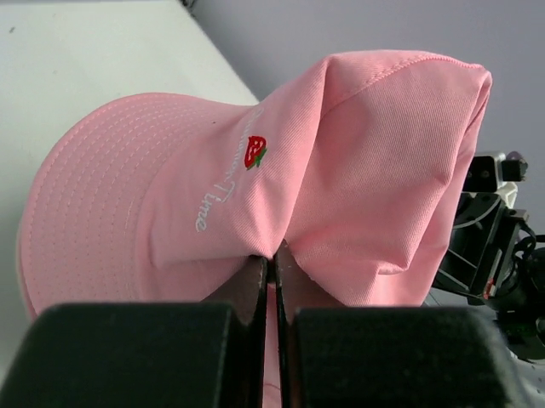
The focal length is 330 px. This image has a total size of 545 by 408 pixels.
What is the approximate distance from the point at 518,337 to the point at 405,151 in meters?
0.358

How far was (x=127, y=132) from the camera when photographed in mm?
189

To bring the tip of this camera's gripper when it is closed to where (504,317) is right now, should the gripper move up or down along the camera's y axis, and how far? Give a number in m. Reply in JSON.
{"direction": "down", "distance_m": 0.109}

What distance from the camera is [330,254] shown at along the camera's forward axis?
0.496 ft

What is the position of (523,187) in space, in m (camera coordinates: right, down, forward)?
(0.463, -0.036, 0.615)

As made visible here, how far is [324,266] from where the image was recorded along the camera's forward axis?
150mm

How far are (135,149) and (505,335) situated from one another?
429mm

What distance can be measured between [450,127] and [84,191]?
6.92 inches

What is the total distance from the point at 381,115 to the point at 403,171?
0.085 ft

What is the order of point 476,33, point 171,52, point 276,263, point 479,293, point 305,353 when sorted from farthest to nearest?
point 171,52 > point 476,33 > point 479,293 > point 276,263 > point 305,353

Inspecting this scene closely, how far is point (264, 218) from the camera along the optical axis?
0.396 feet

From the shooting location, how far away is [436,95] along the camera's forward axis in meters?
0.136

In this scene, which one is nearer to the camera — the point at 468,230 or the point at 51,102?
the point at 468,230

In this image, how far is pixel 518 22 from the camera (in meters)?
0.503

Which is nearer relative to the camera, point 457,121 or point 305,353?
point 305,353

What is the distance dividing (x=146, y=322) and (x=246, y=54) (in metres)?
0.801

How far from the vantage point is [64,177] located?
17.1 centimetres

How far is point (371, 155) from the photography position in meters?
0.144

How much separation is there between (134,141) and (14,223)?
26.6 cm

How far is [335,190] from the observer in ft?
0.496

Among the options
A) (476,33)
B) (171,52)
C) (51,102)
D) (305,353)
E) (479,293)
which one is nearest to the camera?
(305,353)

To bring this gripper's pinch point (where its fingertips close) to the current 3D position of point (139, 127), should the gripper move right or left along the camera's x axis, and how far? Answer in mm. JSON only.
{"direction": "left", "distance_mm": 77}

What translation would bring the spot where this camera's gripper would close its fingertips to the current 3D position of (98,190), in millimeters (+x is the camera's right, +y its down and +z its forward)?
(-90, -26, 23)

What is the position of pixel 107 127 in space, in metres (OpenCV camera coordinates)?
(-0.095, -0.045, 0.188)

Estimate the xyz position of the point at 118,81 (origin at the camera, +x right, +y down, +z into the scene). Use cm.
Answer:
(-24.5, -19.6, 51.5)

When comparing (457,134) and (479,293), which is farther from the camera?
(479,293)

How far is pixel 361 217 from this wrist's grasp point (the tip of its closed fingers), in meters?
0.043
